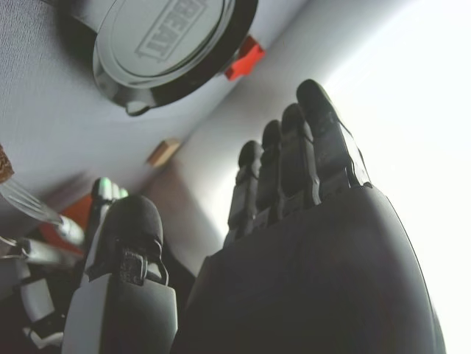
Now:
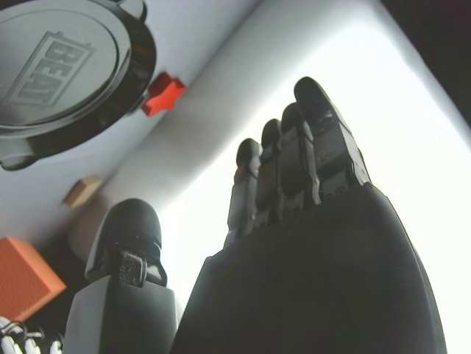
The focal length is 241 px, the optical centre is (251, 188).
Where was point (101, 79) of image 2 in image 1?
[204, 37]
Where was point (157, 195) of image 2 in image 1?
[224, 161]
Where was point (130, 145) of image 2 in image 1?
[206, 111]
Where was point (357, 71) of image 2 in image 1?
[442, 32]
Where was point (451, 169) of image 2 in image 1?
out of view
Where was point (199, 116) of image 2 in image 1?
[270, 83]
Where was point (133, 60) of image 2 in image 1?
[232, 20]
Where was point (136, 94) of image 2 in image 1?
[229, 54]
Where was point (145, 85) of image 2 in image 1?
[238, 45]
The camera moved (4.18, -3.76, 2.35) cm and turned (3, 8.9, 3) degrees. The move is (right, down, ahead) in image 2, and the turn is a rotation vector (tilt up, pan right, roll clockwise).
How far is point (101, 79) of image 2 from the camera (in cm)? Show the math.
Match in image 1: (204, 37)
Lens distortion: small
Without the rotation = (204, 37) rotated by (-3, -8.9, -3) degrees = (158, 51)
Parallax in x = 158 - 101 = 57 px
Pixels from centre = 158 - 251 = -93 px
Depth = (focal length * move right - pixels from centre * move ahead) / parallax = (241 * 4.18 - (-93) * 2.35) / 57 = (1007.38 - (-218.55)) / 57 = 1225.93 / 57 = 21.5 cm
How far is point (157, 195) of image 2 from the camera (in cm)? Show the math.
Match in image 1: (224, 161)
Lens distortion: small
Without the rotation = (224, 161) rotated by (-3, -8.9, -3) degrees = (184, 176)
Parallax in x = 184 - 157 = 27 px
Pixels from centre = 184 - 251 = -67 px
Depth = (focal length * move right - pixels from centre * move ahead) / parallax = (241 * 4.18 - (-67) * 2.35) / 27 = (1007.38 - (-157.45)) / 27 = 1164.83 / 27 = 43.1 cm
